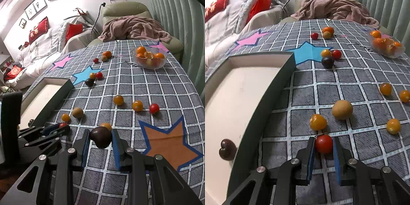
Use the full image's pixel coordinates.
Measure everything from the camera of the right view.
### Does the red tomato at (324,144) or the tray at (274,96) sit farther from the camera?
the tray

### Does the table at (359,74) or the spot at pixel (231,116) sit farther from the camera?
the table at (359,74)

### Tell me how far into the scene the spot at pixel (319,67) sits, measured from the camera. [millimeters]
about 210 mm

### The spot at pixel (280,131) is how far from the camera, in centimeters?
about 13.8 cm

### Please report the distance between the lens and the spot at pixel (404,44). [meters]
about 0.512 m

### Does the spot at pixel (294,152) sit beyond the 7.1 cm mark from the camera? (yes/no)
yes

